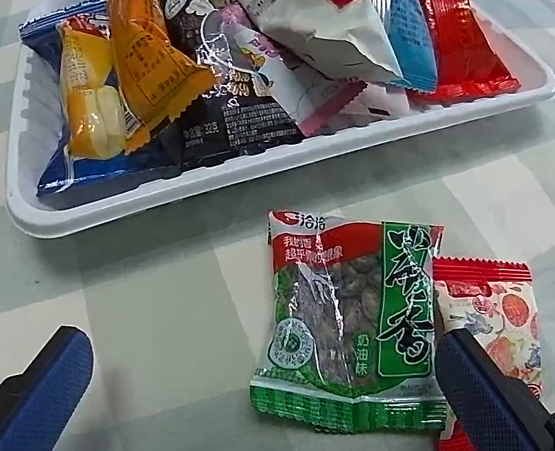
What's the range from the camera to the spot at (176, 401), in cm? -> 13.6 cm.
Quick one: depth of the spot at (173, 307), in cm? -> 15.7 cm.
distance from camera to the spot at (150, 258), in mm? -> 168 mm.
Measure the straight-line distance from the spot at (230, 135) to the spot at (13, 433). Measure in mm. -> 138 mm.
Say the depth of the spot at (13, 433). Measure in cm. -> 6.5 cm.
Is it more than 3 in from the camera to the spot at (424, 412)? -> Yes.
